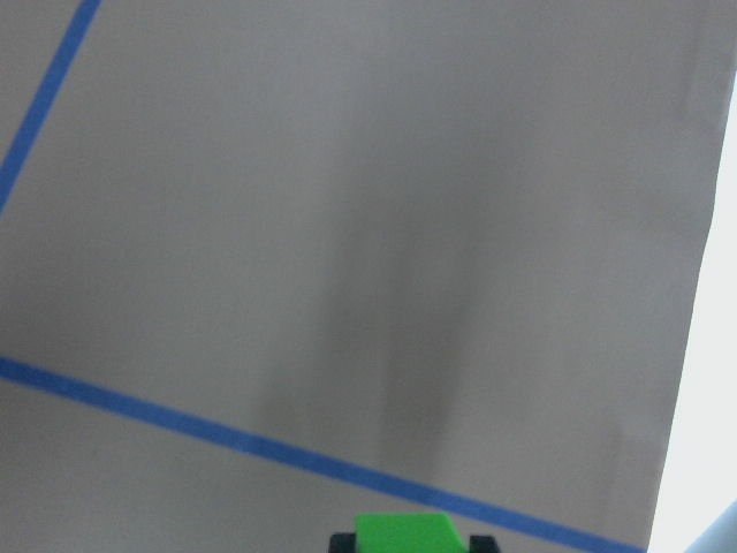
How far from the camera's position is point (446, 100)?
0.331 m

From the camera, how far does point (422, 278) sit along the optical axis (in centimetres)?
31.1

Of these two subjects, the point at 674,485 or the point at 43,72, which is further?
the point at 674,485

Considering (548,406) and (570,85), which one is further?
(570,85)

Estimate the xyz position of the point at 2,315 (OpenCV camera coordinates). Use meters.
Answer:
(-0.186, 0.020, 0.268)

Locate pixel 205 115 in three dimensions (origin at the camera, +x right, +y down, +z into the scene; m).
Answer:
(-0.094, -0.091, 0.303)

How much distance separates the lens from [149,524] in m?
0.264

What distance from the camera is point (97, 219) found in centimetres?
28.4

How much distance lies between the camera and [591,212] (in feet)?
1.106

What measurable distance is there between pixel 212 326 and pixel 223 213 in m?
0.063

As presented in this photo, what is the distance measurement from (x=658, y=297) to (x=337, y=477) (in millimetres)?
226

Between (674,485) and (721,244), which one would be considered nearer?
(674,485)

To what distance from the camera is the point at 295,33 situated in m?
0.320

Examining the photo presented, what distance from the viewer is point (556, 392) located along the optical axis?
1.032 ft

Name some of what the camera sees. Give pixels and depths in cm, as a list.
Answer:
- green brick [409, 533]: 16.4 cm

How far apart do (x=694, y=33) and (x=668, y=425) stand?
270mm

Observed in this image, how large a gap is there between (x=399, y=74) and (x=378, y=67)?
0.013 m

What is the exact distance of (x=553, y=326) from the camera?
0.321 m
